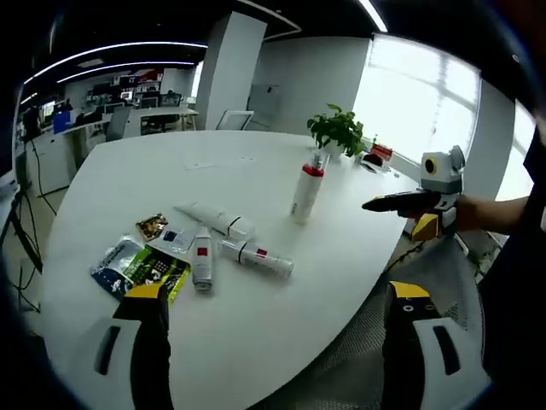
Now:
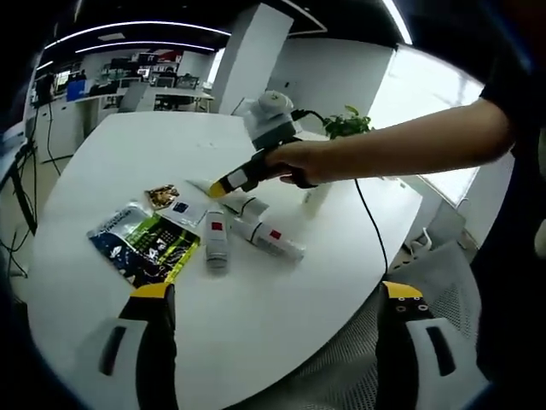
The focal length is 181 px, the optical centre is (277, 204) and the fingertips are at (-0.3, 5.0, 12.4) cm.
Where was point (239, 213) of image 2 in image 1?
[226, 234]
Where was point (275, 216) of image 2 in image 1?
[263, 233]
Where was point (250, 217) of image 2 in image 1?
[237, 237]
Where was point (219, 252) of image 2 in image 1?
[204, 276]
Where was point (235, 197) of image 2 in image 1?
[221, 219]
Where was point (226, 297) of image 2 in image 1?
[217, 317]
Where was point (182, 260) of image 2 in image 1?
[176, 287]
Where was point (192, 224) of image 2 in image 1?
[182, 251]
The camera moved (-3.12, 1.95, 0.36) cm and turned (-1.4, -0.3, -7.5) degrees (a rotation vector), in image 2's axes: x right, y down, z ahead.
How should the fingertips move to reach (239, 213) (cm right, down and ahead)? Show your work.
Match in image 1: (226, 234)
Lens distortion: too large to triangulate
Depth by eye ≈ 31.5 cm
Right of the camera = (x - centre x) × depth / focal length = (239 - 277) × 31.5 / 181 = -6.6 cm
Down from the camera = (y - centre y) × depth / focal length = (213 - 204) × 31.5 / 181 = 1.6 cm
Offset = (right, down, depth) - fingertips = (-6.6, 1.6, 31.5) - (-0.3, 5.0, 12.4) = (-6.3, -3.4, 19.1) cm
Between the fingers? no
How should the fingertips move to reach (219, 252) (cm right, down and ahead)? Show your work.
Match in image 1: (204, 276)
Lens distortion: too large to triangulate
Depth by eye ≈ 21.2 cm
Right of the camera ≈ -7.2 cm
Down from the camera ≈ 6.0 cm
Offset = (right, down, depth) - fingertips = (-7.2, 6.0, 21.2) - (-0.3, 5.0, 12.4) = (-6.9, 1.0, 8.8) cm
Between the fingers? no
